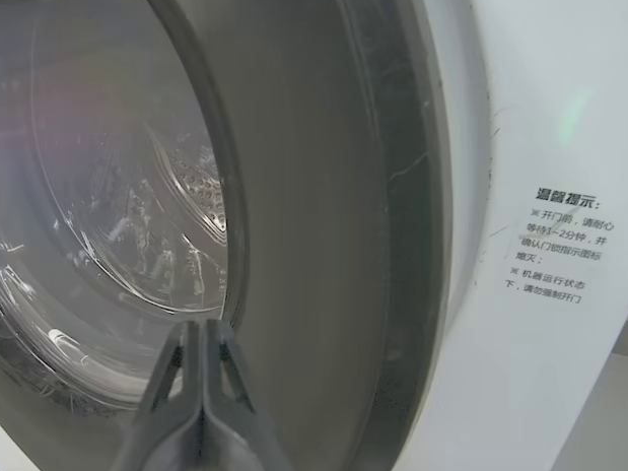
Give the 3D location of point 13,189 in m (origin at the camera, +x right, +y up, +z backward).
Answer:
(-0.241, 0.039, -0.359)

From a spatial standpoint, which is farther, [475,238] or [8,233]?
[8,233]

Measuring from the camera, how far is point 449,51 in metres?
0.211

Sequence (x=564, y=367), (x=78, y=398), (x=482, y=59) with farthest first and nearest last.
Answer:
1. (x=78, y=398)
2. (x=564, y=367)
3. (x=482, y=59)

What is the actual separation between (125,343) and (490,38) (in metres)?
0.310

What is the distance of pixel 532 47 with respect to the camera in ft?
0.664

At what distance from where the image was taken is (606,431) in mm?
813

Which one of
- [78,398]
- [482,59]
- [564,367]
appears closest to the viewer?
[482,59]

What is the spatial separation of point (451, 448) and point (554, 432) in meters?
0.049

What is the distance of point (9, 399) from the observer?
1.219 ft

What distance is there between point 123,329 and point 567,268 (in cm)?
29.5

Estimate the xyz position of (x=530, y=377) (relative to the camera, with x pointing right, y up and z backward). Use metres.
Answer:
(0.094, -0.064, -0.251)

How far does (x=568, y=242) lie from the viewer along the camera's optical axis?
0.224 meters

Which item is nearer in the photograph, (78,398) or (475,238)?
(475,238)

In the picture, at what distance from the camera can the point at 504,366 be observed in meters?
0.253

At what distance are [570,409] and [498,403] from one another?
0.093 feet

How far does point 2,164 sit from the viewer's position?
1.142 ft

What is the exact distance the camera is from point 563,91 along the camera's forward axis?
20.5 cm

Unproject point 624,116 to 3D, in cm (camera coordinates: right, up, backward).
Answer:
(10.5, 4.1, -20.3)

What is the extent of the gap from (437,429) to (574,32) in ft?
0.626

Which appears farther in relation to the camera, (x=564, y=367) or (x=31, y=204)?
(x=31, y=204)

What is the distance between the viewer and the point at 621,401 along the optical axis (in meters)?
0.878
